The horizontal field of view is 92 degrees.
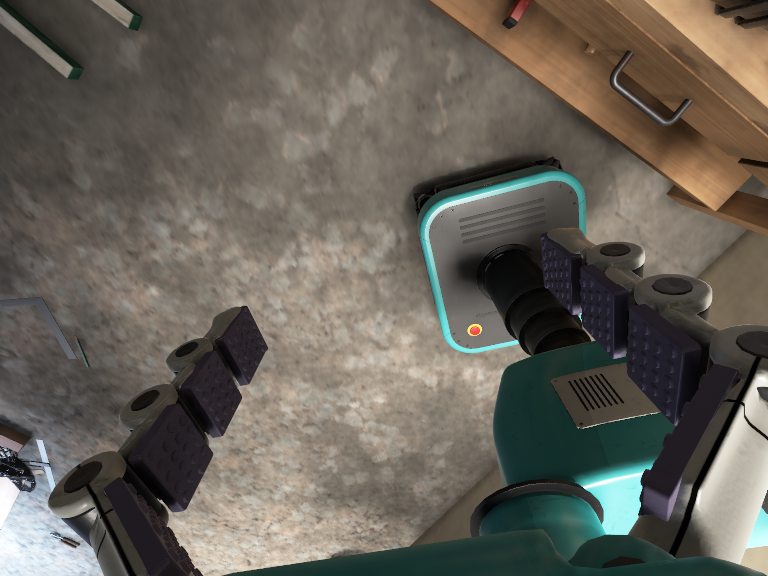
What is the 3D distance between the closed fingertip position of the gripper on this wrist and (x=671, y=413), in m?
0.093

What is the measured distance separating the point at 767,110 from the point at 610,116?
2.027 feet

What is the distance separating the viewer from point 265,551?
7.402 ft

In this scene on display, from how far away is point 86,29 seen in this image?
3.477 feet

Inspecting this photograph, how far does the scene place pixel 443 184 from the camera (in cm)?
117.5

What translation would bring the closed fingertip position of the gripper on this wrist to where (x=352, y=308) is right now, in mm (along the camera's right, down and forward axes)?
(-128, 78, 1328)

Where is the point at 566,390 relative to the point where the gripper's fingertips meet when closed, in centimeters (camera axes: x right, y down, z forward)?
(27.7, 15.5, 42.4)

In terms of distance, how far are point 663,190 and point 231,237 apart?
150.2 centimetres

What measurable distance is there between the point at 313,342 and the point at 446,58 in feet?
3.656

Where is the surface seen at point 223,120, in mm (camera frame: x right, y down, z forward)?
(-501, -523, 1167)

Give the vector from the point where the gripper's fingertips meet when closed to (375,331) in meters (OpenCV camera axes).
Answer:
(-0.038, 0.175, 1.376)

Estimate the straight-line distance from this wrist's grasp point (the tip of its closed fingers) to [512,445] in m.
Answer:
0.494

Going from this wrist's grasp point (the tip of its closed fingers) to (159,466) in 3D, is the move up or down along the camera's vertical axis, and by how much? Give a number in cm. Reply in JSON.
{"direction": "down", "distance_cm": 4.1}

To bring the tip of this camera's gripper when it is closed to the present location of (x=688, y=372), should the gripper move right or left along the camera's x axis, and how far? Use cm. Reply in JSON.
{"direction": "right", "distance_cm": 5.8}

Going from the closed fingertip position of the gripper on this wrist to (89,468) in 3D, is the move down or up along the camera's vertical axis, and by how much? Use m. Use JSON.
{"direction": "down", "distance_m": 0.039}

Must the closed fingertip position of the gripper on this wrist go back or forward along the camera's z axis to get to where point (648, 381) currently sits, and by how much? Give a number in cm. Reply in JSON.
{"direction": "back", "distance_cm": 6.1}

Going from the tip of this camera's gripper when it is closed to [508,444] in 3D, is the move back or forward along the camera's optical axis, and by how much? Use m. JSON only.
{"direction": "forward", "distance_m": 0.403}

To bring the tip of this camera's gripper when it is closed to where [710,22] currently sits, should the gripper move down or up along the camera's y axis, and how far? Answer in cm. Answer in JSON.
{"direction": "up", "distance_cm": 26.8}

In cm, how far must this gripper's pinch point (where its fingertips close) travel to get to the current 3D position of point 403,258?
123.6

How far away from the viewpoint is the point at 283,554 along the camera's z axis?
2273 millimetres
